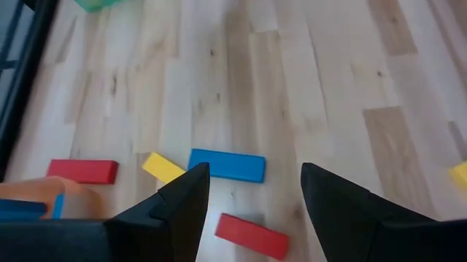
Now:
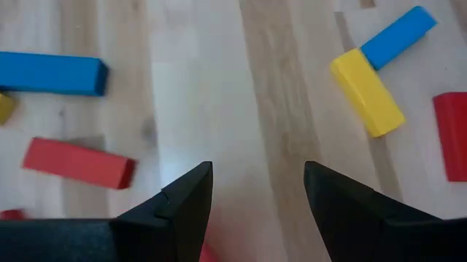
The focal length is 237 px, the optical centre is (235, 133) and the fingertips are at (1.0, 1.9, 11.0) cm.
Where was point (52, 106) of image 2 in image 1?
[227, 187]
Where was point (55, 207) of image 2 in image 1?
out of view
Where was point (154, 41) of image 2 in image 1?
[298, 143]
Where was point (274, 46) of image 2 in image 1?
[395, 148]
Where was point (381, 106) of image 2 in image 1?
out of view
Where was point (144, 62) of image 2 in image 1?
[291, 159]
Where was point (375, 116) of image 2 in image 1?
out of view
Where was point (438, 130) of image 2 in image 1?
out of view
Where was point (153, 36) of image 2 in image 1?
[297, 138]
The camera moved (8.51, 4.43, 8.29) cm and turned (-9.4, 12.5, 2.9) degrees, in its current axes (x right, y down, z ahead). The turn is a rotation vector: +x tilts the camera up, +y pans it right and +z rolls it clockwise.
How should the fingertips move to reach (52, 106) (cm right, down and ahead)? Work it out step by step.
Match in image 1: (227, 187)
Lens distortion: small
Corrected for the turn = (227, 187) rotated by (9.4, -12.5, -2.9) degrees = (177, 150)
Disparity in x = 177 − 52 = 125 px
Pixels from centre = 177 − 235 = -58 px
Depth = (focal length × move right − pixels from centre × move ahead) ÷ disparity = (237 × 8.51 − (-58) × 8.29) ÷ 125 = (2016.87 − (-480.82)) ÷ 125 = 2497.69 ÷ 125 = 20.0 cm
Right of the camera ≈ -15.6 cm
Down from the camera ≈ -2.3 cm
Offset = (right, down, depth) − fingertips = (-15.6, -2.3, 20.0) − (1.0, 1.9, 11.0) = (-16.6, -4.2, 9.0) cm
Between the fingers? no
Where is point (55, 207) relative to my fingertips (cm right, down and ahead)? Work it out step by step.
Match in image 1: out of view, so can't triangulate
Estimated depth ≈ 18.2 cm
Right of the camera ≈ -14.0 cm
Down from the camera ≈ 5.8 cm
Offset = (right, down, depth) − fingertips = (-14.0, 5.8, 18.2) − (1.0, 1.9, 11.0) = (-15.0, 3.9, 7.2) cm
Between the fingers? no
